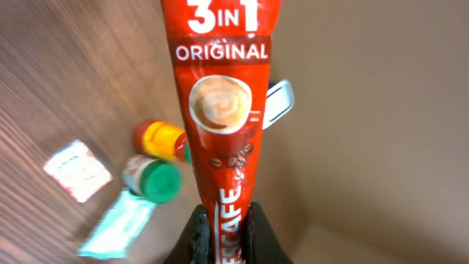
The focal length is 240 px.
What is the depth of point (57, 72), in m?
0.32
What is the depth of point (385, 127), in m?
0.57
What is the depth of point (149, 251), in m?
0.46
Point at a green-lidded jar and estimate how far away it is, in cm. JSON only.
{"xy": [152, 175], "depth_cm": 35.3}
